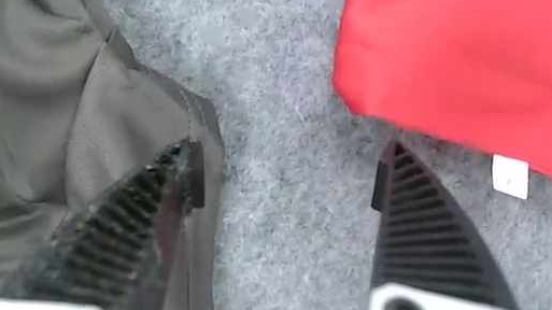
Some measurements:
| the red cloth seen at (461,50) ↔ the small white tag seen at (509,171) distance | 2.2 inches |
| the red cloth distance to camera | 7.3 inches |
| the small white tag width, estimated | 0.6 inches |
